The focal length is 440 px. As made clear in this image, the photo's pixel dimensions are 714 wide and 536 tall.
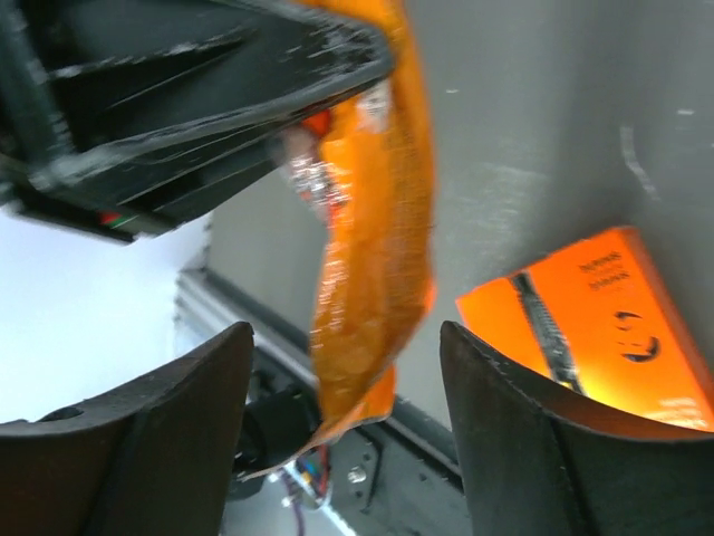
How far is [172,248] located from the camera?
61.6 cm

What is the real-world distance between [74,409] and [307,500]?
0.424 metres

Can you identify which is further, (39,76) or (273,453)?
(273,453)

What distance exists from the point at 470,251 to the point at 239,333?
193 mm

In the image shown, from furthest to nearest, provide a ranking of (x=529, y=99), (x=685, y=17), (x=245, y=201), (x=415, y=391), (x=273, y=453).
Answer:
(x=245, y=201) → (x=273, y=453) → (x=415, y=391) → (x=529, y=99) → (x=685, y=17)

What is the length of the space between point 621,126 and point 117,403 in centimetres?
24.4

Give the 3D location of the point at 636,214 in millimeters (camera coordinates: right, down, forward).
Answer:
(140, -28, 217)

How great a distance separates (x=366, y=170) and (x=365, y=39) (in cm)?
3.4

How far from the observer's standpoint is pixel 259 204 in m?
0.456

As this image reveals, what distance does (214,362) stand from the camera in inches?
4.17

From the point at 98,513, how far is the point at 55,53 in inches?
3.89

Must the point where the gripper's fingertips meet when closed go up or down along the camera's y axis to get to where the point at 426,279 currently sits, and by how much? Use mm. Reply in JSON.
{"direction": "up", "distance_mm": 18}

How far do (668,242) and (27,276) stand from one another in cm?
61.3

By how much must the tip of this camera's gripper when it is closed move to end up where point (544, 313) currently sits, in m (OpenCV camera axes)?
(0.104, 0.002, 0.083)

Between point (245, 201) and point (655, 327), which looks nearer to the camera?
point (655, 327)

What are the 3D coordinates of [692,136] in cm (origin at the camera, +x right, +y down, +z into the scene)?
(15.3, -6.2, 19.7)

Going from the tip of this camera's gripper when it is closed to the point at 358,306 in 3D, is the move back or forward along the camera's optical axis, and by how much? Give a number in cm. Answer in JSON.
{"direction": "back", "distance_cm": 4.5}

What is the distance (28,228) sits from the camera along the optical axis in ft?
1.610

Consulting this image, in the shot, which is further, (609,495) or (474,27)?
(474,27)

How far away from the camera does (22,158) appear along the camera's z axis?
9.2 centimetres

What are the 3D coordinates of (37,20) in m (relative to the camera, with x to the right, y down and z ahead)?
(-0.073, -0.057, 0.099)

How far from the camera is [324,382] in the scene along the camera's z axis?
0.109 meters

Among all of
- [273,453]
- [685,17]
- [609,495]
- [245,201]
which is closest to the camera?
[609,495]

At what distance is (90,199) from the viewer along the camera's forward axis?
10.4 cm

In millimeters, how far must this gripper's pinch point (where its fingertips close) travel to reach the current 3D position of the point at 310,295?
266

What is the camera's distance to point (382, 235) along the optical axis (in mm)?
105

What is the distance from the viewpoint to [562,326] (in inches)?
8.91
